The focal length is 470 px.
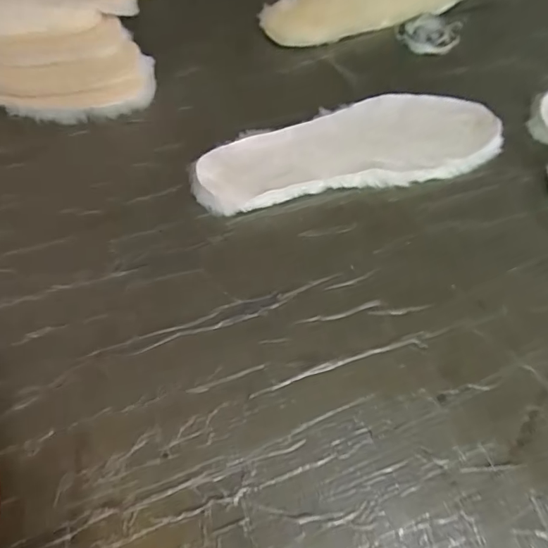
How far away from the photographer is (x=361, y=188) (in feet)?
1.36

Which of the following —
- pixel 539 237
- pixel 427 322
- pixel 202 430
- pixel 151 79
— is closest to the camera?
pixel 202 430

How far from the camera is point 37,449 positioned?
30.0 centimetres

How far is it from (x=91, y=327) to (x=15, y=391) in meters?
0.06

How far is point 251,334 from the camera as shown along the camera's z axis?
34.8 centimetres

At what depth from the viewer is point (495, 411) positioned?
0.33 meters

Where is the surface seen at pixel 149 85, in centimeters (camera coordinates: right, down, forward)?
(-11.8, -17.9, 44.6)

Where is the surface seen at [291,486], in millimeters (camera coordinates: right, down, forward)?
(11, 134, 298)

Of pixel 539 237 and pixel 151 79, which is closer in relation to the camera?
pixel 539 237

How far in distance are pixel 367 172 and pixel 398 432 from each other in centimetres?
21.4

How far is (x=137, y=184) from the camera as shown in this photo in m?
0.41

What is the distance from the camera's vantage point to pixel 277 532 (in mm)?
285

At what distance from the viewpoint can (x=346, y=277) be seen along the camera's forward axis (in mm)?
374

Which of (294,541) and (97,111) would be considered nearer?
(294,541)

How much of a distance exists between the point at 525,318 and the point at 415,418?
123 millimetres

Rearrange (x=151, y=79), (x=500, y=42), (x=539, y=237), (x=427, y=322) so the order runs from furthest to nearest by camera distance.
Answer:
(x=500, y=42) > (x=151, y=79) > (x=539, y=237) > (x=427, y=322)

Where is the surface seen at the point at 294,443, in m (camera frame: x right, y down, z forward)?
(0.013, 0.112, 0.311)

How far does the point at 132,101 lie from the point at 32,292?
0.20m

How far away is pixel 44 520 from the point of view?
0.28 m

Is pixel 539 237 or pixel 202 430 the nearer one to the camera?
pixel 202 430

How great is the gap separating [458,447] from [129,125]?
387mm

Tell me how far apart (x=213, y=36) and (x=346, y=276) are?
298mm

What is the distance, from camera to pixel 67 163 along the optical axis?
16.50 inches
